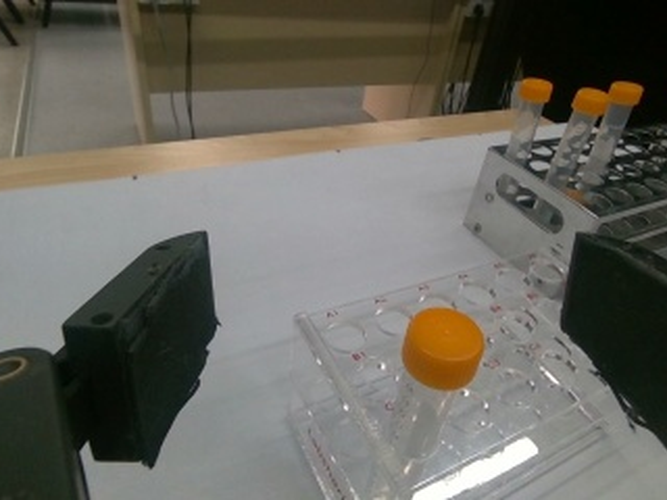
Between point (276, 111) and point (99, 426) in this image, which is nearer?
point (99, 426)

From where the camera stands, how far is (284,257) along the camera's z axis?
331 mm

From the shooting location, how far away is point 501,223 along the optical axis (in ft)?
1.151

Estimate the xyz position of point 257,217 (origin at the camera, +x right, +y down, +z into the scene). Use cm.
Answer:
(-6.1, -2.6, 36.6)

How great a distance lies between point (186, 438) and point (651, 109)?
4.288ft

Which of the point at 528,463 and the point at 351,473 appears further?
the point at 528,463

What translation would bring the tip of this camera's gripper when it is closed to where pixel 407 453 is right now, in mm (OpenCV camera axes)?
(12, 63, 32)

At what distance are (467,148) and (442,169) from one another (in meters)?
0.073

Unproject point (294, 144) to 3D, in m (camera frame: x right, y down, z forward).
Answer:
(-0.044, -0.122, 0.525)

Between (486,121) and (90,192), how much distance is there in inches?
21.00

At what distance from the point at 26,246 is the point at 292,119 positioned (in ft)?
6.962

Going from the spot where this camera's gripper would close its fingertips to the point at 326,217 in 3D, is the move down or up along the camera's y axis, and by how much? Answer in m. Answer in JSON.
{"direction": "up", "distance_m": 0.029}

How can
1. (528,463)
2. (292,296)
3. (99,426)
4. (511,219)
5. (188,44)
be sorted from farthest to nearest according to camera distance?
1. (188,44)
2. (511,219)
3. (292,296)
4. (528,463)
5. (99,426)

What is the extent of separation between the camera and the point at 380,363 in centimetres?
17.6

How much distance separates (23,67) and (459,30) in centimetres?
228.4

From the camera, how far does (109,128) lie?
1.981 meters

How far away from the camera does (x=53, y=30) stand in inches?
121.40

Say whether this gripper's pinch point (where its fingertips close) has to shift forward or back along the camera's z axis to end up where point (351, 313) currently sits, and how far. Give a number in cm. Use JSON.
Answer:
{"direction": "forward", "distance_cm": 8.3}

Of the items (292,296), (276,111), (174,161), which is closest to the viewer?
(292,296)

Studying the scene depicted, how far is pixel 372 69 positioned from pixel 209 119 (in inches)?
35.35

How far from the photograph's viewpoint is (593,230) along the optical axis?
28.4 cm

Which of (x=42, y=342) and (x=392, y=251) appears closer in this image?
(x=42, y=342)

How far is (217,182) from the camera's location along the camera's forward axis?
401mm

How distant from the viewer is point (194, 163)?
464 mm

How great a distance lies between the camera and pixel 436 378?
117 mm

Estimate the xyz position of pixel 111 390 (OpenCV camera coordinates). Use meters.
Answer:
(-0.032, 0.020, 0.066)

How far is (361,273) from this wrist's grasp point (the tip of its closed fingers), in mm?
214
